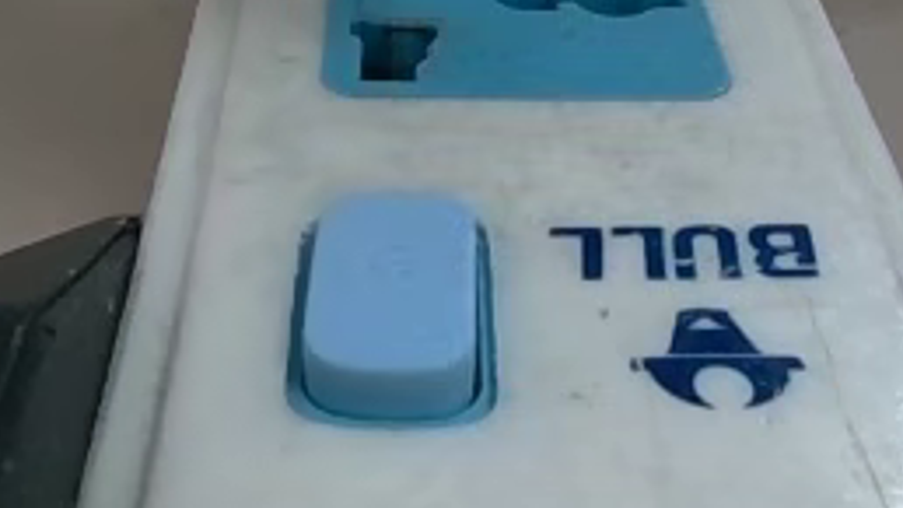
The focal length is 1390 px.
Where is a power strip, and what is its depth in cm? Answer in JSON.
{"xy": [551, 436], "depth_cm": 7.9}
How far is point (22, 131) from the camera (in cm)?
16.1
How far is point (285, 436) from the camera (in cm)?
8.1
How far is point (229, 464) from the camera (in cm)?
7.9
